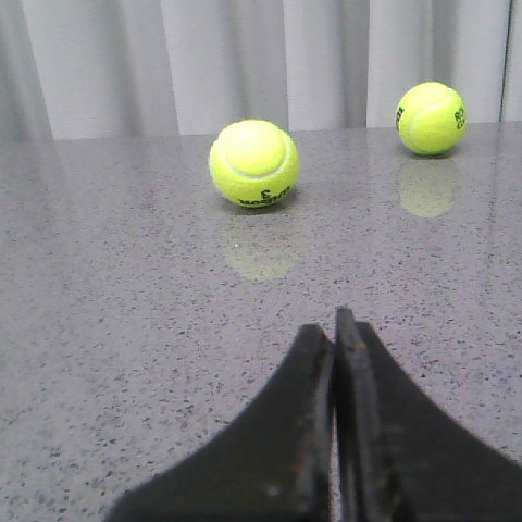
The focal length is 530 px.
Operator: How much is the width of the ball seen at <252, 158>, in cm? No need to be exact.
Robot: 7 centimetres.
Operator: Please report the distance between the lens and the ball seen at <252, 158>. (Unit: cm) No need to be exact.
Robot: 40 centimetres.
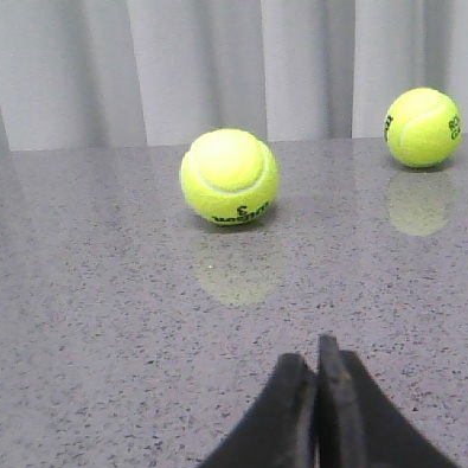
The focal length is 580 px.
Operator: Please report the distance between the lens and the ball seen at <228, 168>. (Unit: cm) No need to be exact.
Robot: 40 centimetres.
